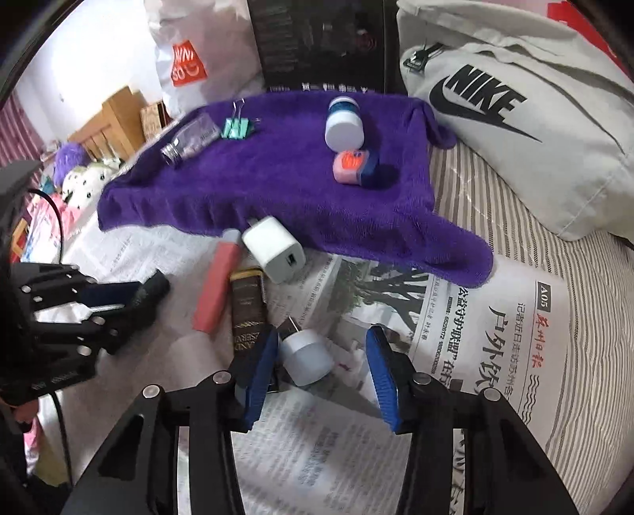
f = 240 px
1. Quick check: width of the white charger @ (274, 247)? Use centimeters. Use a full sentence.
From the image, the width of the white charger @ (274, 247) is estimated at 2.4 cm.
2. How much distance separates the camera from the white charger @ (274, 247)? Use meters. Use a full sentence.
In camera coordinates, the white charger @ (274, 247) has a depth of 0.135 m.
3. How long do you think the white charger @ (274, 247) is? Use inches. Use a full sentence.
The length of the white charger @ (274, 247) is about 1.6 in.
